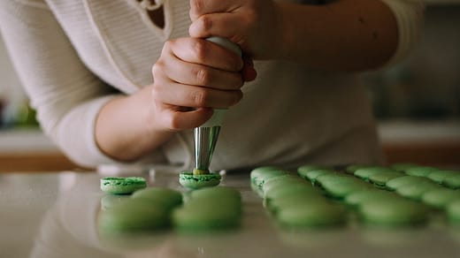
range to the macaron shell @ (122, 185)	78 cm
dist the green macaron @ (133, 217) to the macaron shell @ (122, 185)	16 cm
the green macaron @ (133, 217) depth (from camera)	62 cm
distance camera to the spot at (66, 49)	109 cm
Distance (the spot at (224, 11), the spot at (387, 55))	27 cm
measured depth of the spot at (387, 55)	101 cm
